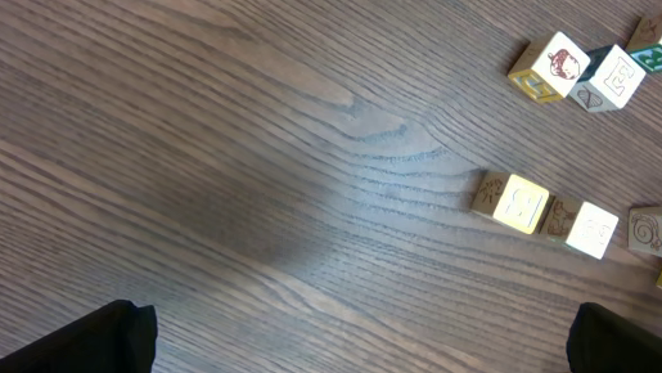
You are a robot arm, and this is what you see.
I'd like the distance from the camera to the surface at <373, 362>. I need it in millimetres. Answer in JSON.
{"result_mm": 287}
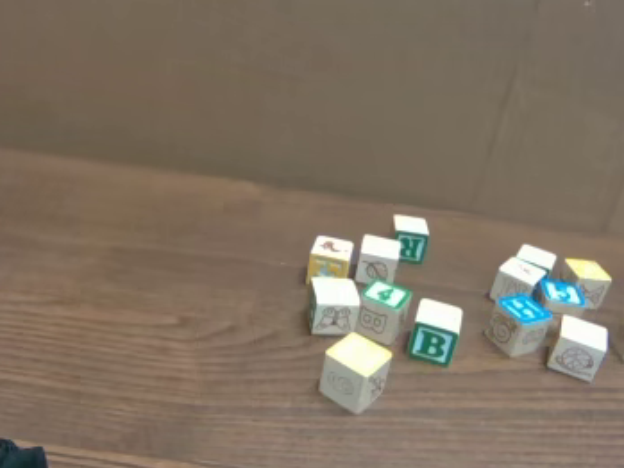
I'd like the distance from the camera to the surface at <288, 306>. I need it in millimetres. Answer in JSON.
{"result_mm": 429}
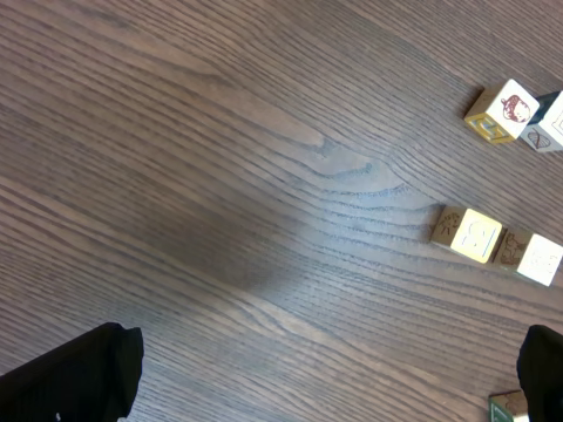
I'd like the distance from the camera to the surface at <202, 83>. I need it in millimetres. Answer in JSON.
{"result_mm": 259}
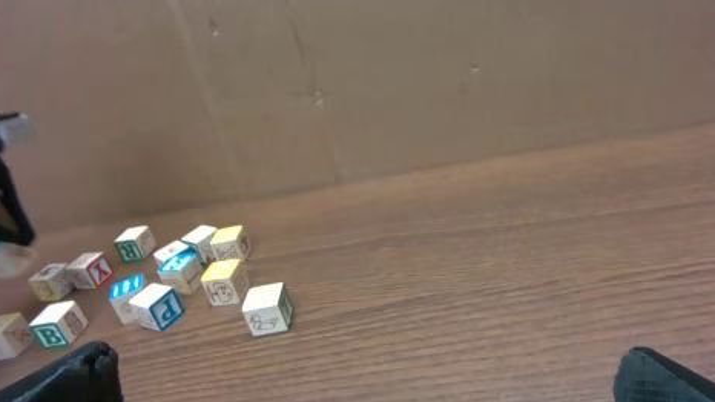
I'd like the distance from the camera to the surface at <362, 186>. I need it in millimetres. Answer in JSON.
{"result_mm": 638}
